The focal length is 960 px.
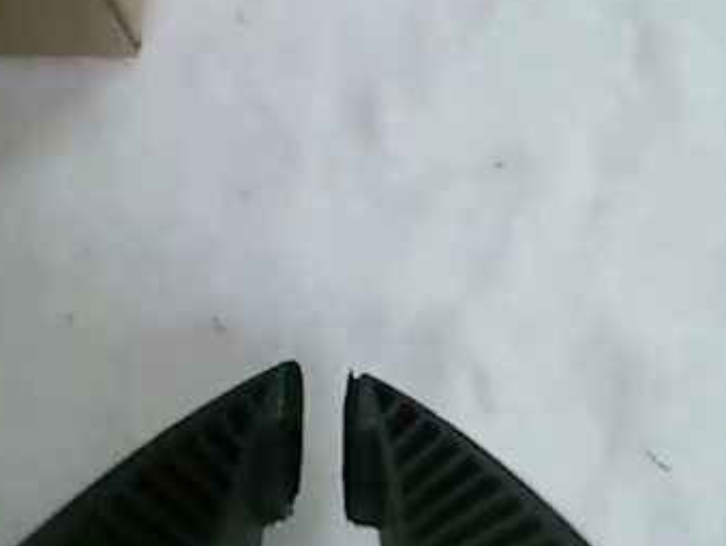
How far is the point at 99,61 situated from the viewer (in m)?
0.15

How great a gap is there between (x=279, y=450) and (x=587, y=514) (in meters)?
0.05

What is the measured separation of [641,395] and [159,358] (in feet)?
0.24

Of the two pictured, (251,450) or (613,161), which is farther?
(613,161)

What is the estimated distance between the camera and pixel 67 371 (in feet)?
0.47

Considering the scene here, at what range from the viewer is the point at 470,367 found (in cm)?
14.6

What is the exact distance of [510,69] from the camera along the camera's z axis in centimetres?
15.1

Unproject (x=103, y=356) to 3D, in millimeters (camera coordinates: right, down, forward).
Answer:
(-39, 12, 144)

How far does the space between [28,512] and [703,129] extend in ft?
0.39

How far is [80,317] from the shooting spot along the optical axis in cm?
14.4

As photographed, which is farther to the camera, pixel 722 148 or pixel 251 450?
pixel 722 148

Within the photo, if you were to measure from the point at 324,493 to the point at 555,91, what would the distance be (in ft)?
0.23

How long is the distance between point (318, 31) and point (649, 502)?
0.09 meters

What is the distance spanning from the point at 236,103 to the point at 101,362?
0.04 m

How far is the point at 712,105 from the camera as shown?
5.98 inches

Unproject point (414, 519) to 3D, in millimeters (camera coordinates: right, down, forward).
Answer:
(6, 27, 105)

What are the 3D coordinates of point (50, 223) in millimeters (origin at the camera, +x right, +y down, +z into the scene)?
(-47, -7, 145)

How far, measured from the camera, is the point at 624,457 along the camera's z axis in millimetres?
146

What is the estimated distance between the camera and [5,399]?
5.61 inches

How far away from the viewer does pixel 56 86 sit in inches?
5.76
